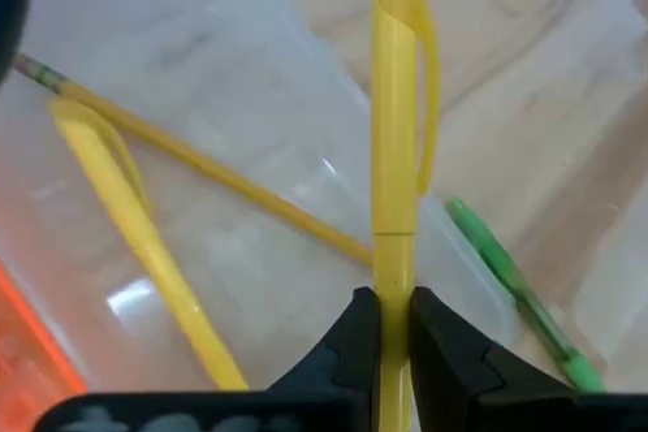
The yellow pen at pixel (393, 156) lies at roughly 9.7 centimetres from the camera.
Getting the TCP in line with the yellow pen at pixel (393, 156) takes 0.3 centimetres to the left and 4.0 centimetres up.
